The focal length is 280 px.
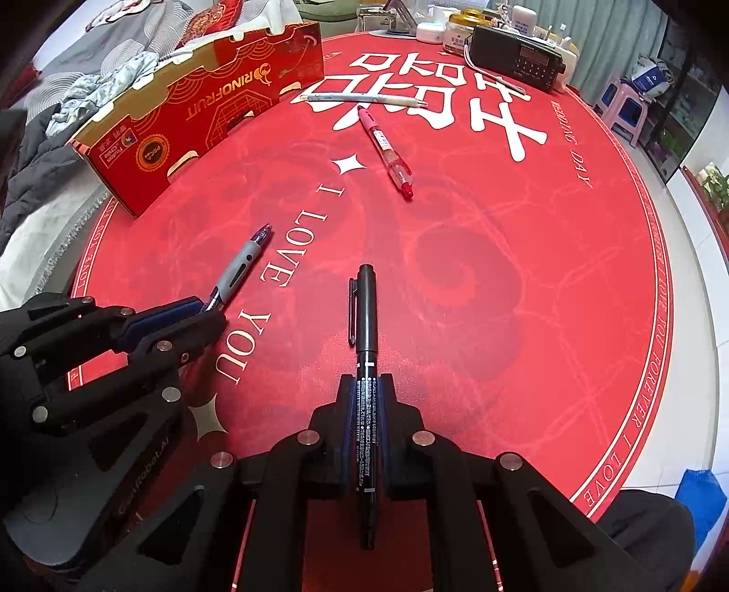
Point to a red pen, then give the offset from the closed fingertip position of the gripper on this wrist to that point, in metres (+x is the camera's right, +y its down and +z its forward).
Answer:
(387, 150), offset (0.014, -0.156, 0.055)

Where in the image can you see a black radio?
(520, 57)

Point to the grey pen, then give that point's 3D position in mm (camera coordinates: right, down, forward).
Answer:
[241,264], at (-71, -26, 146)

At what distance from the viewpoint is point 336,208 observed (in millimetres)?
172

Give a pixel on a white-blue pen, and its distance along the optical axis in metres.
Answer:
(359, 98), 0.232 metres

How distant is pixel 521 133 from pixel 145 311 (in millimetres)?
351

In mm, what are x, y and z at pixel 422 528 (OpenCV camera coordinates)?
(26, 101, 100)

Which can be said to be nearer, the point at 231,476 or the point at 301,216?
the point at 231,476

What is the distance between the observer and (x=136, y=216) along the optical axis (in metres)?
0.181

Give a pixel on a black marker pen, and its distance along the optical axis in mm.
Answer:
(364, 318), 133 mm

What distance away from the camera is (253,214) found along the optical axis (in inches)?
6.81

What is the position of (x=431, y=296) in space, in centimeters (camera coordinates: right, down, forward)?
(3.4, -0.8, 14.6)

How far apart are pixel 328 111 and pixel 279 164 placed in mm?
97

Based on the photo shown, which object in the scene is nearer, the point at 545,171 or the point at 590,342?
the point at 590,342

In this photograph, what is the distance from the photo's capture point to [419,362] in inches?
5.22

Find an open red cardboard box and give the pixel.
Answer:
[205, 114]

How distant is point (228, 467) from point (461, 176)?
21.9cm

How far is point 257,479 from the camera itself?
0.065 m

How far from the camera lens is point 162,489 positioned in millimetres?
103

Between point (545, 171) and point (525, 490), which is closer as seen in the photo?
point (525, 490)

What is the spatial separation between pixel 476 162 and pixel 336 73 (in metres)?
0.263

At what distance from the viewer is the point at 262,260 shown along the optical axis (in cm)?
15.8

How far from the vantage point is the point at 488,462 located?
2.82 inches
